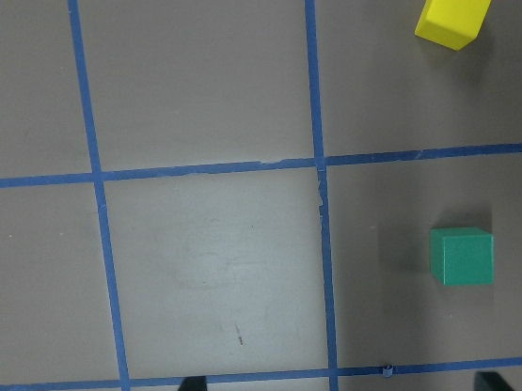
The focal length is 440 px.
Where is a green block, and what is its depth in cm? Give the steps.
Location: (461, 249)
Edge pixels: (430, 256), (493, 256)
Size in the image = 493 - 430 = 63 px
Physical size ~ 6.3 cm
Depth = focal length * physical size / size in the image = 440 * 6.3 / 63 = 44.0 cm
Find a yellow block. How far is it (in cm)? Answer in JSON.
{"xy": [450, 23], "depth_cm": 39.1}
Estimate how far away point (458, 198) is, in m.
0.46
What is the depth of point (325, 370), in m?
0.50
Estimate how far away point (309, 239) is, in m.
0.47
